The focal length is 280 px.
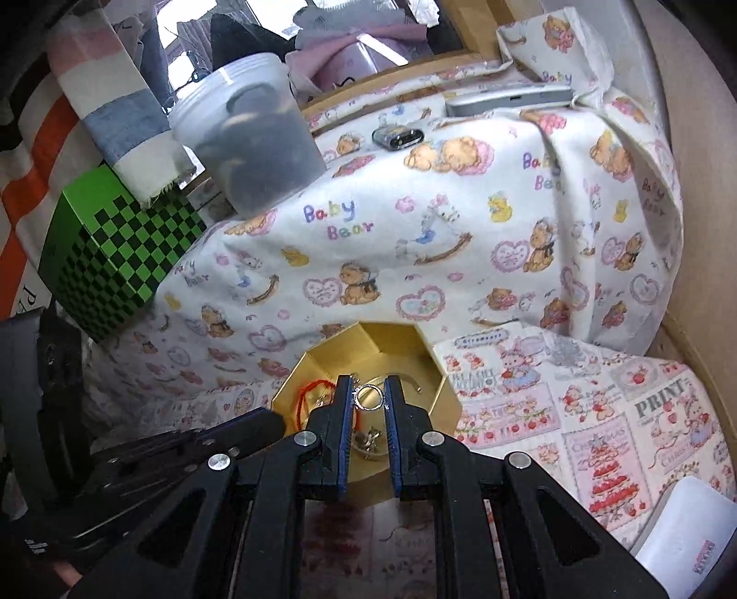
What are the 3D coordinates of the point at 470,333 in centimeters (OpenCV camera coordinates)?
(8.1, 1.8, 21.4)

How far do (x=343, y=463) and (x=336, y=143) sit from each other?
9.42 inches

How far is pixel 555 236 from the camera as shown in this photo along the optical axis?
0.154m

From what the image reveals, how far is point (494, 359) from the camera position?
189 millimetres

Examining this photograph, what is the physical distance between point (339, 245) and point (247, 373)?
0.182 m

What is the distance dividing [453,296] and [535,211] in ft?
0.273

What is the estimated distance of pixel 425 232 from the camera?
15.5 cm

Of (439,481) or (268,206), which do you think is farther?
(268,206)

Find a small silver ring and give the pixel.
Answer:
(368, 397)

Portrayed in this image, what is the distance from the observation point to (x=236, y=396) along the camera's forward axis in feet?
0.878

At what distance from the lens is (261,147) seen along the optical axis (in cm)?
14.7

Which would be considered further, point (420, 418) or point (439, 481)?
point (420, 418)

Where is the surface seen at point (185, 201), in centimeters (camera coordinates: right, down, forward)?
(-20.1, -12.1, 24.6)

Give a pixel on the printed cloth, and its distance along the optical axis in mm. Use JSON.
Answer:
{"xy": [460, 257], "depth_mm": 167}

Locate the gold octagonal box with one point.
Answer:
(433,397)

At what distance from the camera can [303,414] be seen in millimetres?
205

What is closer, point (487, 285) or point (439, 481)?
point (439, 481)

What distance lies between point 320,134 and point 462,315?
0.658ft

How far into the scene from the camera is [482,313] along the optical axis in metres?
0.202

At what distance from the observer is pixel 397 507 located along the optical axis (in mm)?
134
